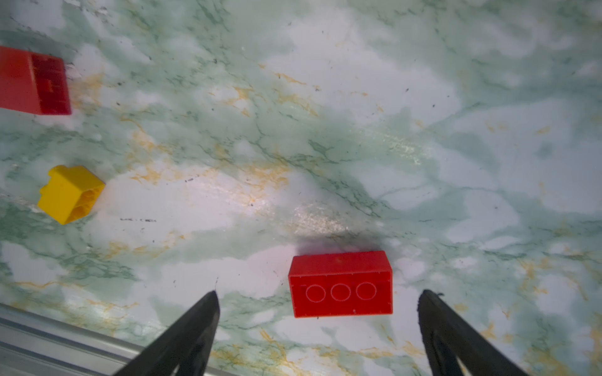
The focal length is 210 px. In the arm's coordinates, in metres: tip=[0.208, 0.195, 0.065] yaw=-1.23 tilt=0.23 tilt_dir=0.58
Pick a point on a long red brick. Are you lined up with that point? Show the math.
Long red brick: at (340, 283)
Going straight down, the gripper lands at: (319, 238)
Gap right in the image ≈ 0.014 m
Gap up in the image ≈ -0.017 m
Image right, in the arm's axes = (cos(yaw), sin(yaw)) = (cos(-1.23), sin(-1.23)) = (0.334, -0.942)
Image up, in the arm's axes = (-sin(yaw), cos(yaw)) = (0.942, 0.334)
Move = gap right * image right + gap up * image up = 0.014 * (0.334, -0.942) + (-0.017) * (0.942, 0.334) = (-0.011, -0.019) m
New position = tip + move = (0.208, 0.195) + (-0.011, -0.019) = (0.197, 0.176) m
Distance to move = sqrt((-0.011)^2 + (-0.019)^2) = 0.022 m
Lined up (within 0.02 m)? 0.022 >= 0.02, so no
